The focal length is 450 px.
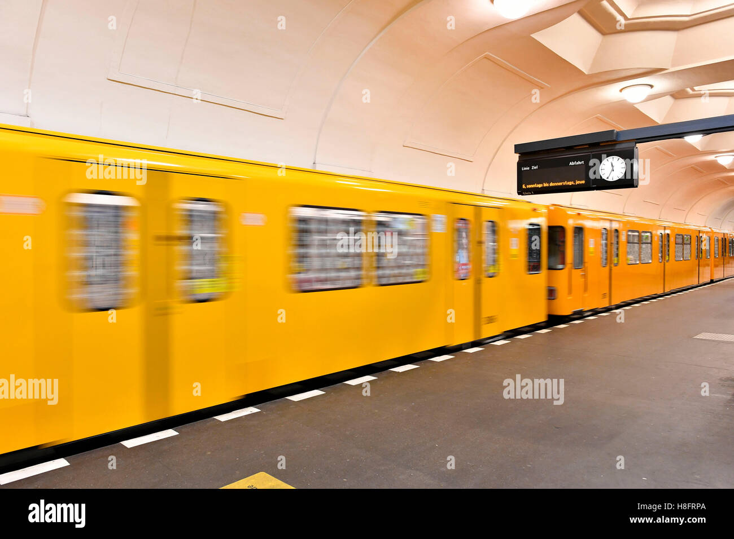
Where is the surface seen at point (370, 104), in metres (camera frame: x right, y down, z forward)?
(0.07, -3.63, 9.97)

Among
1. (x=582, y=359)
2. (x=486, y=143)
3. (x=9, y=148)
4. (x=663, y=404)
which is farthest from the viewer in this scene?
(x=486, y=143)

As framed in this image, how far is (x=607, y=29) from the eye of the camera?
1115 centimetres

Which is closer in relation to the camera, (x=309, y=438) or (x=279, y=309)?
(x=309, y=438)

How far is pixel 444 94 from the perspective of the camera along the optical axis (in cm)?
1102

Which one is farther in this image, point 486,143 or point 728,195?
point 728,195

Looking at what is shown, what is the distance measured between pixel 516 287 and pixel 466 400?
14.5ft

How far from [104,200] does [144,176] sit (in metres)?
0.42

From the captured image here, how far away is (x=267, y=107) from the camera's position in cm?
859

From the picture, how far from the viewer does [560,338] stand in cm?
903

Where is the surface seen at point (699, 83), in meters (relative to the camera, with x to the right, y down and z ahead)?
(9.14, -5.11, 12.45)

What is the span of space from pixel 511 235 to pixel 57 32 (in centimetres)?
796

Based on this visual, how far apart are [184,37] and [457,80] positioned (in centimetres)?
634

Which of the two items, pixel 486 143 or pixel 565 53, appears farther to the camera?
pixel 486 143

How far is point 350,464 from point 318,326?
2175 millimetres

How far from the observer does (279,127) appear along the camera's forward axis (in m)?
9.01

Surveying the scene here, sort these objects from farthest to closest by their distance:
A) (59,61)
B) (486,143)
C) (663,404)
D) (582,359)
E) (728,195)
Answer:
(728,195)
(486,143)
(582,359)
(59,61)
(663,404)

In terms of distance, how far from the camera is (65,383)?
12.3 feet

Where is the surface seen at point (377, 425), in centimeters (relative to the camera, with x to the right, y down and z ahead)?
(11, 158, 460)

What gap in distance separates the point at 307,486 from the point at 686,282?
22.0 meters

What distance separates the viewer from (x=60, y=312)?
3729 millimetres

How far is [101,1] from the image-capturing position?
19.7 feet

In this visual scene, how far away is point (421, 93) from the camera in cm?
1058
